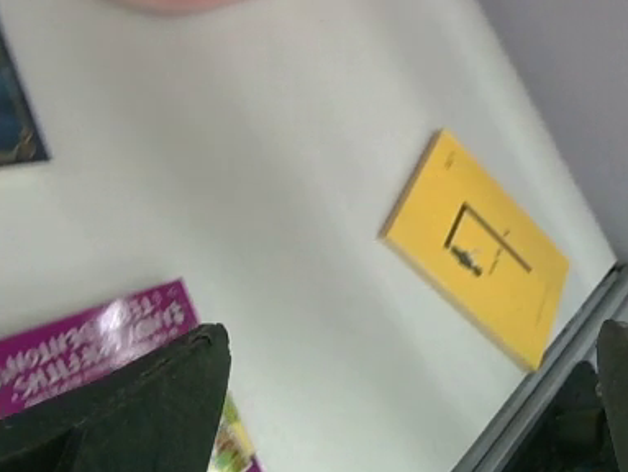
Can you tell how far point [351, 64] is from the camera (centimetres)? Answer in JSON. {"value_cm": 61.0}
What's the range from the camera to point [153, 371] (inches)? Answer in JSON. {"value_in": 4.5}
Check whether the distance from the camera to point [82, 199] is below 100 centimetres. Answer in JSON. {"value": true}
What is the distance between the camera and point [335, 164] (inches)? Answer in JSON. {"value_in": 22.2}
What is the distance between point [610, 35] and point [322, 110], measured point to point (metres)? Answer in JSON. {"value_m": 0.373}
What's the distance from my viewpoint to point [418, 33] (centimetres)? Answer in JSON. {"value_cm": 67.9}
